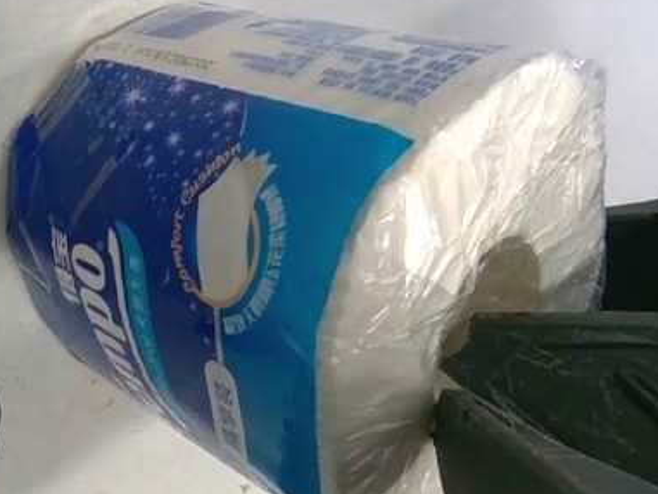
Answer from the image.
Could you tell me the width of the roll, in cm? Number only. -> 11.0
